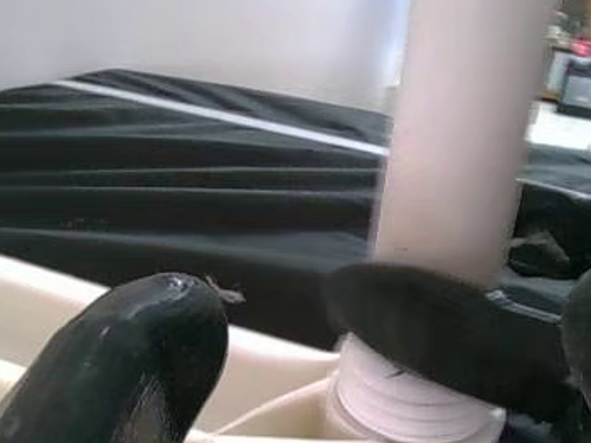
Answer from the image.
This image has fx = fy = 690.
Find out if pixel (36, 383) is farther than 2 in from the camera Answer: Yes.
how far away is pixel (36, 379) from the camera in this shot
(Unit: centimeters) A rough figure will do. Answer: 7 cm.
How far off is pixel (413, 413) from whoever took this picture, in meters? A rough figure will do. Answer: 0.19 m.
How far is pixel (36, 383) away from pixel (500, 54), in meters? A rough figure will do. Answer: 0.13 m.
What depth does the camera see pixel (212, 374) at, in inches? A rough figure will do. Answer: 4 in.
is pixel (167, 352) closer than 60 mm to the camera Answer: No.
